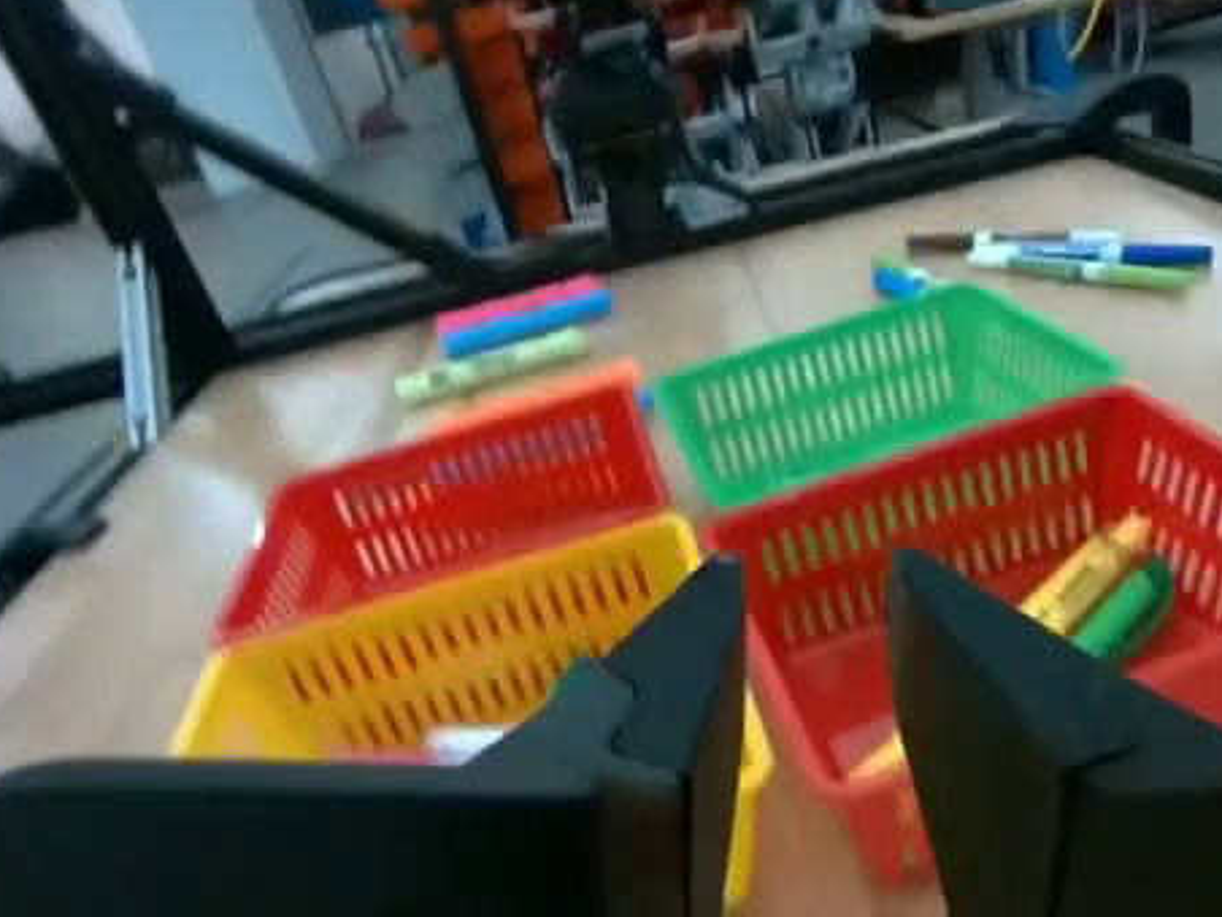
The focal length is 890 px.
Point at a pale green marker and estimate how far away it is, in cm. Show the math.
Pixel: (452, 377)
Endpoints: (399, 393), (585, 336)
Apparent size = √((585 − 399)² + (393 − 336)²) = 195 px
Real size ≈ 12.3 cm
Distance = focal length × real size / apparent size = 890 × 12.3 / 195 = 56.1 cm
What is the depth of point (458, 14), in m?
2.258
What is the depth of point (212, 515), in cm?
48.9
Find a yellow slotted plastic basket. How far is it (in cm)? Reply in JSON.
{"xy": [452, 655], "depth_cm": 28.6}
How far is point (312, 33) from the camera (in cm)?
393.0
